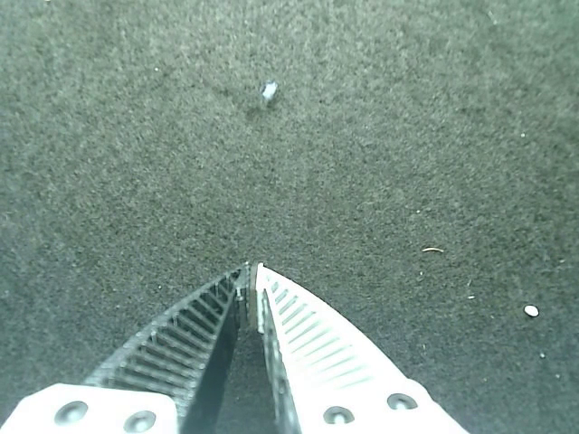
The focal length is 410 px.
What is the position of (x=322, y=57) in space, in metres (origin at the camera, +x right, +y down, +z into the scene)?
(0.016, -0.072, 0.179)

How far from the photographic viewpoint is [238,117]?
178 millimetres

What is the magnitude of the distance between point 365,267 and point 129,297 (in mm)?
99

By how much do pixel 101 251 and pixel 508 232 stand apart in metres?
0.169

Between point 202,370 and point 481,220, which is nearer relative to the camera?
point 202,370

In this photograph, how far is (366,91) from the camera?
17.6 centimetres

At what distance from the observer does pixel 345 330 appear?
10.1cm

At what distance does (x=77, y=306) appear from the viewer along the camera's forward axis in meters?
0.174

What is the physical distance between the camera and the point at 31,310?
0.575 ft

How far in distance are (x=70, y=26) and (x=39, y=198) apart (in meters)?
0.080

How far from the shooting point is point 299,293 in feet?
0.386

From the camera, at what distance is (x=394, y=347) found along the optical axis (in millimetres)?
164

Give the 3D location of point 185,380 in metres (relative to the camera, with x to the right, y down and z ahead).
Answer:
(-0.022, 0.034, 0.089)

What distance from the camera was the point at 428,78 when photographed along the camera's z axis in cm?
17.5

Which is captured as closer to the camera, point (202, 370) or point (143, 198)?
point (202, 370)

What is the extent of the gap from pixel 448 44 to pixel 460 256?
90 millimetres

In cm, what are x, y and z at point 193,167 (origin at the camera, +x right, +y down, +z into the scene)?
(-4.0, -2.4, 17.7)

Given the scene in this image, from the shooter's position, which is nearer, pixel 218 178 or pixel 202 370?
pixel 202 370

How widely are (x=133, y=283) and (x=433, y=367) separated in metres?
0.127

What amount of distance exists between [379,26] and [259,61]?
55 millimetres

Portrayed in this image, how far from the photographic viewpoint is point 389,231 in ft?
0.555
